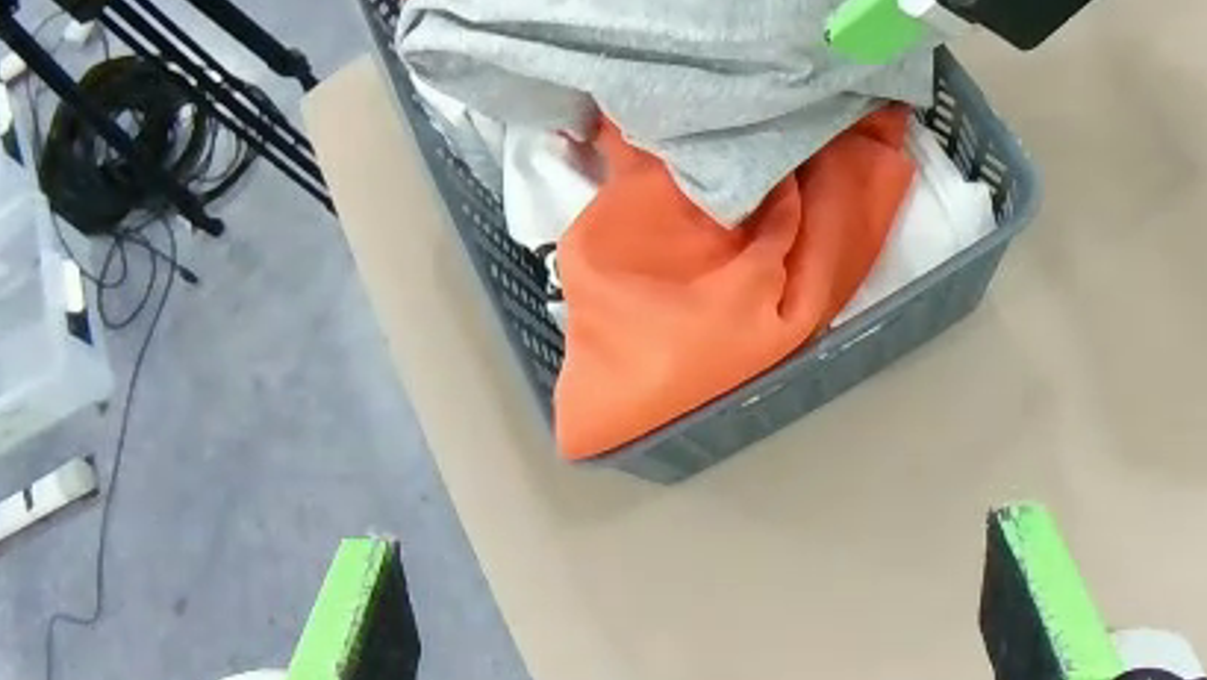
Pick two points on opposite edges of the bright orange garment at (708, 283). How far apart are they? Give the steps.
Physical size: about 12.6 cm
Edges: (562, 293), (867, 274)
Apparent size = sqrt((867 - 562)^2 + (293 - 274)^2) = 306 px
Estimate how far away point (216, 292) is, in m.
1.637
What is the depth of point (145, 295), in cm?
166.5
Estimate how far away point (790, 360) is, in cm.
40.7
